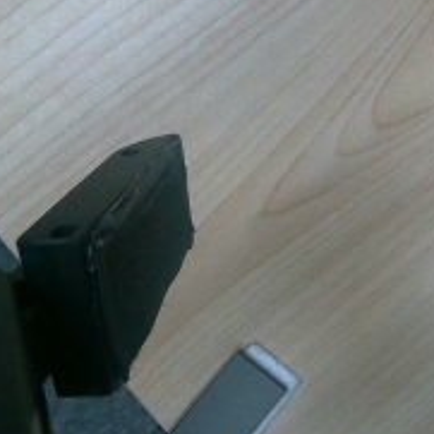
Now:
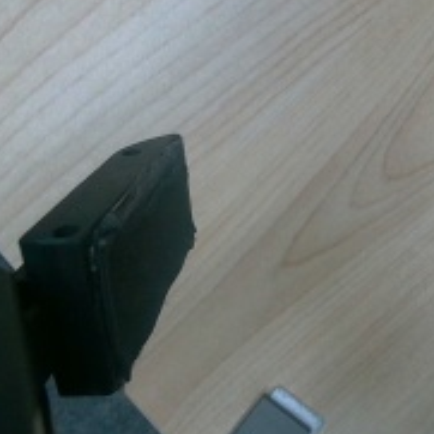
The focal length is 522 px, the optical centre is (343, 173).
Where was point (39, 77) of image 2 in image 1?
[7, 5]
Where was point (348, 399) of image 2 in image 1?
[328, 357]
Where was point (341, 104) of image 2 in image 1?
[331, 45]
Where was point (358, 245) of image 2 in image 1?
[344, 196]
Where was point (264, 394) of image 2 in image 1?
[239, 350]
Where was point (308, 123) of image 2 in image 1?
[294, 64]
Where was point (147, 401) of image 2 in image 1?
hidden
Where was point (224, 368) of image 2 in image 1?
[197, 320]
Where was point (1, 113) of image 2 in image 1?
out of view
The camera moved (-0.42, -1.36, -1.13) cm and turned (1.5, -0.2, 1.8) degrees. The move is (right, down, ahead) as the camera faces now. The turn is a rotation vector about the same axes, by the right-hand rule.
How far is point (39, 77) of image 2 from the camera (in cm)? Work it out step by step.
In image 1: (7, 5)
Lens distortion: small
Without the rotation = (7, 5) rotated by (-1.5, 0.2, -1.8) degrees = (7, 31)
Parallax in y = 31 - 77 = -46 px
Pixels from centre = 31 - 173 = -142 px
Depth = (focal length * move down - pixels from centre * move ahead) / parallax = (522 * (-1.36) - (-142) * (-1.13)) / (-46) = (-709.92 - 160.46) / (-46) = -870.38 / (-46) = 18.9 cm
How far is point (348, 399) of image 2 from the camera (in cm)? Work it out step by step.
In image 1: (328, 357)
Lens distortion: small
Without the rotation = (328, 357) rotated by (-1.5, 0.2, -1.8) degrees = (336, 373)
Parallax in y = 373 - 399 = -26 px
Pixels from centre = 373 - 173 = 200 px
Depth = (focal length * move down - pixels from centre * move ahead) / parallax = (522 * (-1.36) - 200 * (-1.13)) / (-26) = (-709.92 - (-226)) / (-26) = -483.92 / (-26) = 18.6 cm
